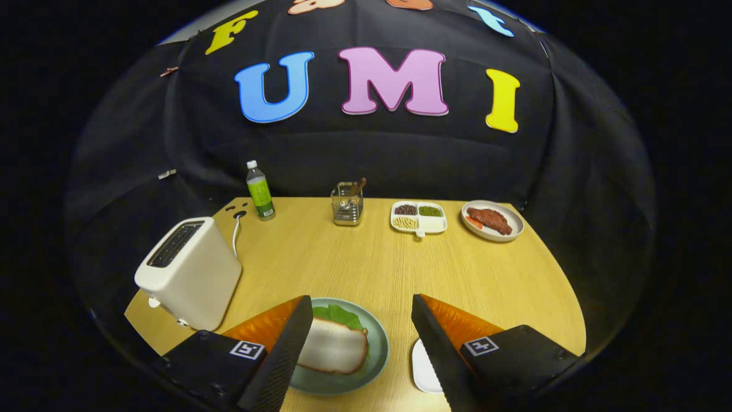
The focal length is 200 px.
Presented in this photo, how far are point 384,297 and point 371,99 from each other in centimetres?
61.8

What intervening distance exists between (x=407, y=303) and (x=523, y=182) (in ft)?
2.488

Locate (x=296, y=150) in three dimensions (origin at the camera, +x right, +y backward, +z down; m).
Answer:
(-0.245, -0.673, -0.230)

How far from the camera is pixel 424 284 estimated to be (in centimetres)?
35.7

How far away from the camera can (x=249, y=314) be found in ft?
0.930

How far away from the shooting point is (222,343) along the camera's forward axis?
0.055 meters

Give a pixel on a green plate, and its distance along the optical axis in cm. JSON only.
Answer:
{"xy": [378, 354], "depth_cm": 22.0}

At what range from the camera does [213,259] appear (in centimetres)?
27.9

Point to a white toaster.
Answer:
[190, 271]

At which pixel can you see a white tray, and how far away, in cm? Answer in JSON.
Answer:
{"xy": [424, 367], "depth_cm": 19.2}

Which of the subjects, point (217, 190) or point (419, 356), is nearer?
point (419, 356)

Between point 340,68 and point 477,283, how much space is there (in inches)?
30.03

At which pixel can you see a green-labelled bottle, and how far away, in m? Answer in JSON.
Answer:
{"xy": [259, 191], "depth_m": 0.555}

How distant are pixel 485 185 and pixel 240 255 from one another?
2.792ft

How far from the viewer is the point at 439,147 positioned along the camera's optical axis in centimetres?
63.1

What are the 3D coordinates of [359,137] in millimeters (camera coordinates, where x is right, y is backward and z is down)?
(-22, -635, -259)

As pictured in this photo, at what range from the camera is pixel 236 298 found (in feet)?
1.023

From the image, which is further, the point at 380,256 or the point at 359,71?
the point at 359,71

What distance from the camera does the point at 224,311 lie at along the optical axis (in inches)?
10.48

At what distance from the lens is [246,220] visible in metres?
0.600

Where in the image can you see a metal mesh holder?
[347,204]
